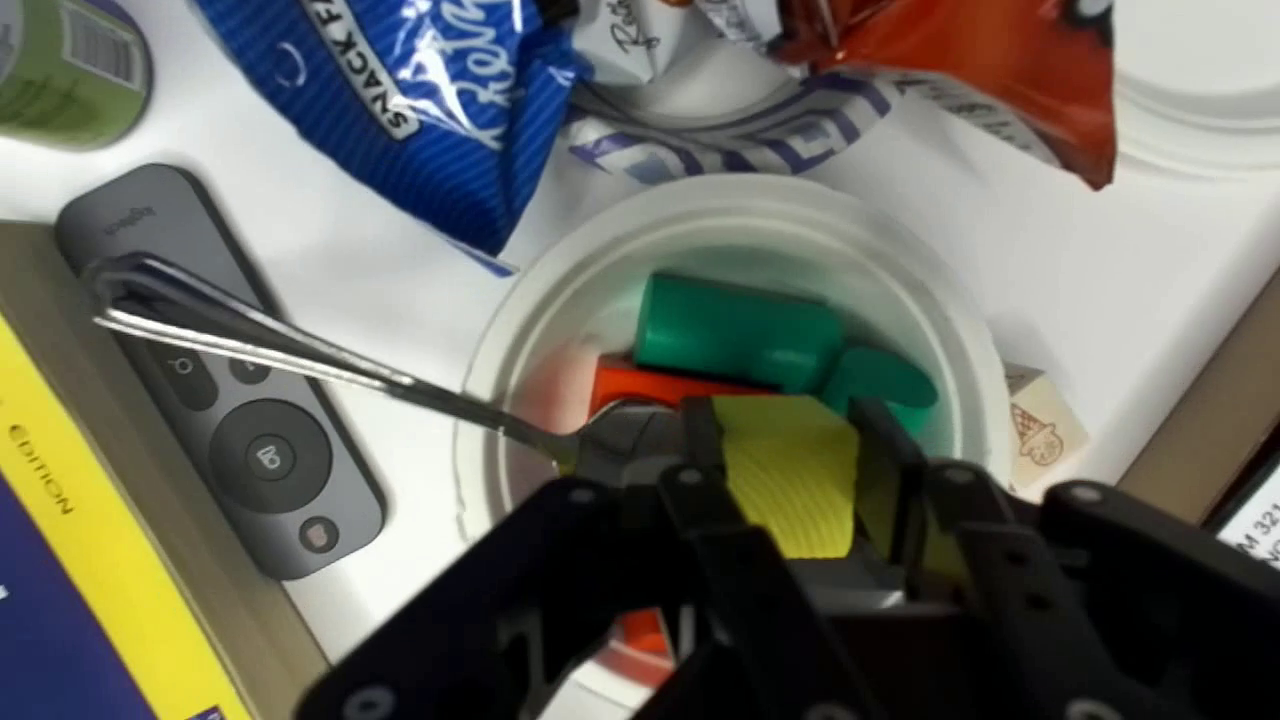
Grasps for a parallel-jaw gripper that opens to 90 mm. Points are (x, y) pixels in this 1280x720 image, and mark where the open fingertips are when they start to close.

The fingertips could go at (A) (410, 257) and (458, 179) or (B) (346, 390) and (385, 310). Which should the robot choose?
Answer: B

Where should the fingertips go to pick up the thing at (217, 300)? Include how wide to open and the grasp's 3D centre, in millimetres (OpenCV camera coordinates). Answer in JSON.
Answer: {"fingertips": [[347, 407], [400, 301]], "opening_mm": 31, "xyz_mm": [-70, -2, 191]}

